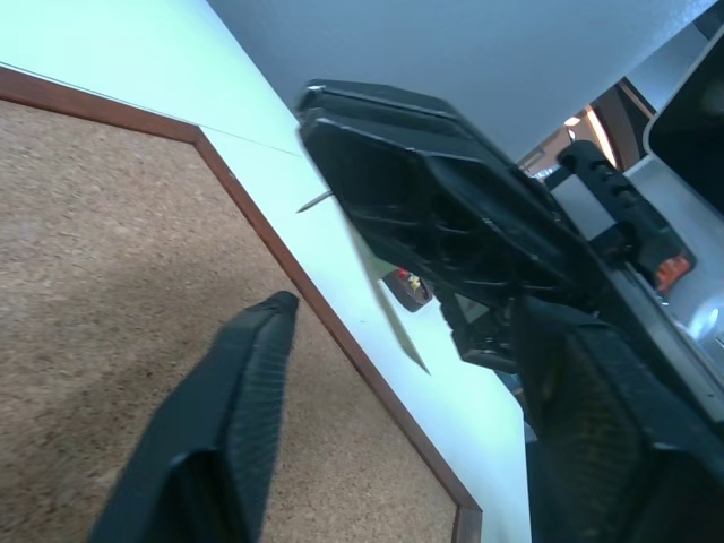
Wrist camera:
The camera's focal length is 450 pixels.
The surface at (178, 327) is more remote from the camera than the surface at (715, 304) by 59mm.
The surface at (365, 440) appears at a camera distance of 231mm.
In this image, the depth of the surface at (628, 218) is roughly 98mm.
The vector from the surface at (178, 327) to the surface at (712, 364) has a length of 159mm.
From the lens, the surface at (230, 281) is about 217mm away.
